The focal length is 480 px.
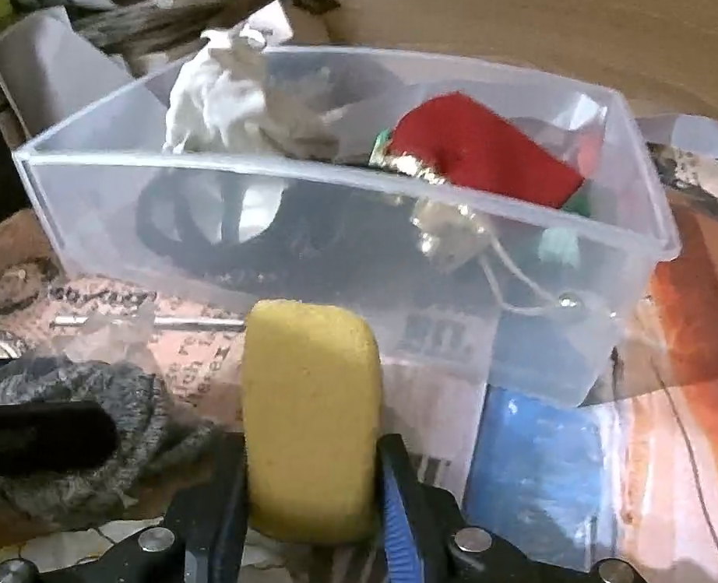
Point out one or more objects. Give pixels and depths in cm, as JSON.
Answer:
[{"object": "red cloth", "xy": [484, 146], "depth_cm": 20.1}, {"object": "yellow sponge", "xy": [311, 416], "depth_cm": 10.6}, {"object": "blue cloth", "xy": [540, 478], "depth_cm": 13.2}]

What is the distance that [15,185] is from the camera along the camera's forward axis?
29.7 centimetres

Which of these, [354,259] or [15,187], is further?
[15,187]

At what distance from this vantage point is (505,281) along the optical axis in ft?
0.431

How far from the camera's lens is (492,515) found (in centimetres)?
12.3

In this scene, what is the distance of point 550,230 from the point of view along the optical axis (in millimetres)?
115

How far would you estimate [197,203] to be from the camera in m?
0.158

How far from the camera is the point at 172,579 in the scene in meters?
0.064

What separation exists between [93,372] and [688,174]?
404 millimetres

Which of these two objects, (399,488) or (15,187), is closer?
(399,488)

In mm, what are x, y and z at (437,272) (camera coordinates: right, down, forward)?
(23, -6, 140)

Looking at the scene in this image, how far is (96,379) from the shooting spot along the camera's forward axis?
124mm

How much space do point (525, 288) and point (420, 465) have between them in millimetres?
61

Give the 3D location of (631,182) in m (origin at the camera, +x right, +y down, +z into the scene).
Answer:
(0.100, -0.041, 0.152)

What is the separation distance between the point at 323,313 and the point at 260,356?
0.066ft

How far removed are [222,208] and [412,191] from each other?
0.067 meters

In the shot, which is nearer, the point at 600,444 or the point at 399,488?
the point at 399,488

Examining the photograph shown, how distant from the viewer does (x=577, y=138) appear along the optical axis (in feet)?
0.780
